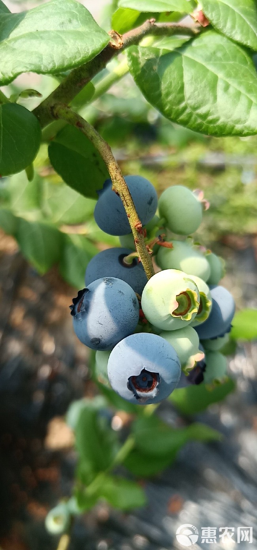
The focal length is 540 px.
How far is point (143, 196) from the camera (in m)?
0.13
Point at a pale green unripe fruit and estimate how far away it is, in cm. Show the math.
Position in the image: (170, 301)
Endpoints: (151, 277), (188, 324)
Size in pixels = √((188 − 151)² + (324 − 277)²) = 60 px
Real size ≈ 1.3 cm
Depth = focal length × real size / size in pixels = 540 × 1.3 / 60 = 11.7 cm
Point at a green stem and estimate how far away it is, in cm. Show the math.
Position in the image: (115, 179)
Endpoints: (67, 106), (153, 273)
Size in pixels = √((153 − 67)² + (273 − 106)²) = 188 px
Real size ≈ 4.1 cm
Depth = focal length × real size / size in pixels = 540 × 4.1 / 188 = 11.8 cm
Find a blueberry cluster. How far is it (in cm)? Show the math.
Position in the image: (158, 303)
Endpoints: (146, 179), (156, 402)
Size in pixels = √((156 − 146)² + (402 − 179)²) = 223 px
Real size ≈ 5.3 cm
Depth = focal length × real size / size in pixels = 540 × 5.3 / 223 = 12.8 cm
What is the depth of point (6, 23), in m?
0.12
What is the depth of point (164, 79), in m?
0.13
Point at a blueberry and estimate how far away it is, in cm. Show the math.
Position in the image: (143, 368)
Endpoints: (109, 358), (179, 379)
Size in pixels = √((179 − 109)² + (379 − 358)²) = 73 px
Real size ≈ 1.6 cm
Depth = focal length × real size / size in pixels = 540 × 1.6 / 73 = 11.8 cm
